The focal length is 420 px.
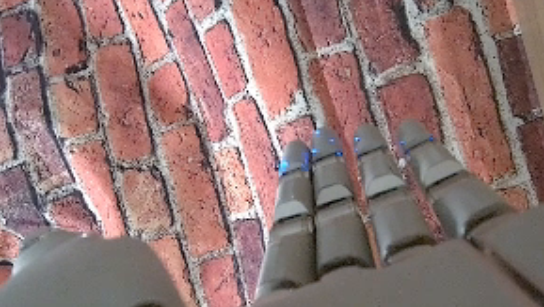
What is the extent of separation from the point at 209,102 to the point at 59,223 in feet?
0.94

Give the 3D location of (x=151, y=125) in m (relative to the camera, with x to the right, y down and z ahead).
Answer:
(-0.178, -0.037, 0.622)

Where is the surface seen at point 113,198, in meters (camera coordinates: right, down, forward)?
(-0.228, 0.061, 0.602)

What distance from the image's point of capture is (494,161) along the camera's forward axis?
47.9 centimetres

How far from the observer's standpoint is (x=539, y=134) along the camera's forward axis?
47.8 cm

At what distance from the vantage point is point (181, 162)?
2.014 feet

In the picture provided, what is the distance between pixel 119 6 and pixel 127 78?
0.348 feet

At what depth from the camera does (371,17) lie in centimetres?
49.4

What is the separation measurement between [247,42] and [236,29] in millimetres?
22

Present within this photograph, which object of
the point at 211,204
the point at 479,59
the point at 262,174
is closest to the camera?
the point at 479,59

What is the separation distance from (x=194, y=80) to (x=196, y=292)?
288mm

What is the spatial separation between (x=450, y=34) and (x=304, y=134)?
0.20 meters

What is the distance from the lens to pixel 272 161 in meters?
0.54

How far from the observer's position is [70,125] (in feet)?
2.02

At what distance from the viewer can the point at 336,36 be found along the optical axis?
499 millimetres

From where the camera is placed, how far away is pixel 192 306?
2.023 ft

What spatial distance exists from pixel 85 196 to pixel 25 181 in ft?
0.30

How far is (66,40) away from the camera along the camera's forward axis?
65.9cm

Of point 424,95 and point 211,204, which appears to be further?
point 211,204

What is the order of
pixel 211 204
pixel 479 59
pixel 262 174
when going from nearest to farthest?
1. pixel 479 59
2. pixel 262 174
3. pixel 211 204

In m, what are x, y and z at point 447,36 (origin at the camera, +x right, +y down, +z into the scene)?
(0.199, -0.121, 0.481)

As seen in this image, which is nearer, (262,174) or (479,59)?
(479,59)
